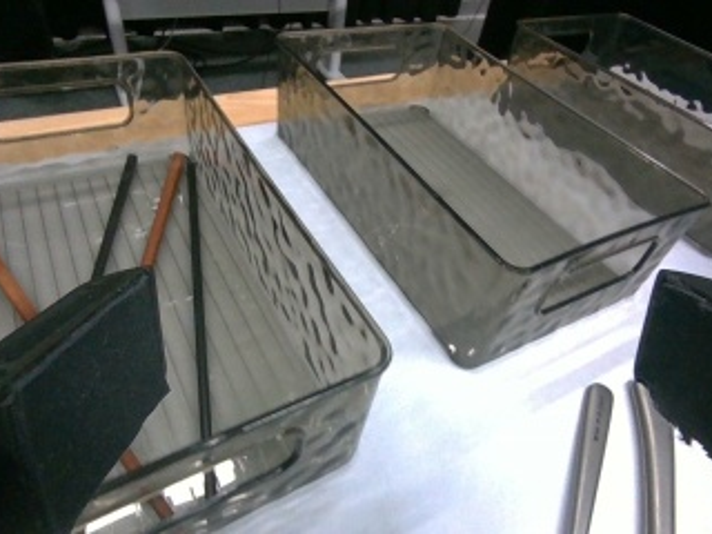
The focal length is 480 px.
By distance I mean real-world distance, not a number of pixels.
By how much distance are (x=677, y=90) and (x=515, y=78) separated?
0.236 m

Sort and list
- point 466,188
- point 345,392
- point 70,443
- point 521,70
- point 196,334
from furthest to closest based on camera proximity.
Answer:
point 521,70 > point 466,188 > point 196,334 > point 345,392 > point 70,443

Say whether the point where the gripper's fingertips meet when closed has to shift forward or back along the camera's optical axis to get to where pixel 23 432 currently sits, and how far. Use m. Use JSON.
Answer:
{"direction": "back", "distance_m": 0.060}

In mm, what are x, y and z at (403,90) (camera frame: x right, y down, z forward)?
(43, -159, 435)

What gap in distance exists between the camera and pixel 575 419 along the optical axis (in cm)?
24.3

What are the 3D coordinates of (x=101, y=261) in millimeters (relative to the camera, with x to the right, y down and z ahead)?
(-140, -3, 264)

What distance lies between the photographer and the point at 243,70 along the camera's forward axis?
1828mm

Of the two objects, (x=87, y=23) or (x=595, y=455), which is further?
(x=87, y=23)

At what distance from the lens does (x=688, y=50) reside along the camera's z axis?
0.455m

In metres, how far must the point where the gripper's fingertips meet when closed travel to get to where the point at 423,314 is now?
0.162

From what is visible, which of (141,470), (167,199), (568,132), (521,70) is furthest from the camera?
(521,70)

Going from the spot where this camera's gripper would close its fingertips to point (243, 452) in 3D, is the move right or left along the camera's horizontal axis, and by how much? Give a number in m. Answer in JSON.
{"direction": "left", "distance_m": 0.043}

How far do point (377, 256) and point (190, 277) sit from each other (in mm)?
111

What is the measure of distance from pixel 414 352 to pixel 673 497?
0.437 feet

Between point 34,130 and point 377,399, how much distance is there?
0.956 ft

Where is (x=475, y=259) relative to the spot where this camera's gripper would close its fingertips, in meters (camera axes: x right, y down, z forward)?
(0.045, -0.011, 0.105)

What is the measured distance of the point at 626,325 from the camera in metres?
0.294

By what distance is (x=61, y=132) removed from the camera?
30.5 cm

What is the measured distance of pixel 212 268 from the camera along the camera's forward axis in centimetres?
28.0

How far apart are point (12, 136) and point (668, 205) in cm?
39.9

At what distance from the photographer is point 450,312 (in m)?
0.250

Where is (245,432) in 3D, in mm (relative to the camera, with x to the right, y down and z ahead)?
(-32, 48, 139)

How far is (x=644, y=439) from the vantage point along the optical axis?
0.237 m

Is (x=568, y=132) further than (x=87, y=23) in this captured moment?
No

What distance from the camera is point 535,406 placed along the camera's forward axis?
9.67 inches

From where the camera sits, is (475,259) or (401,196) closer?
(475,259)

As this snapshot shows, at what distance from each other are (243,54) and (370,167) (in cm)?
187.3
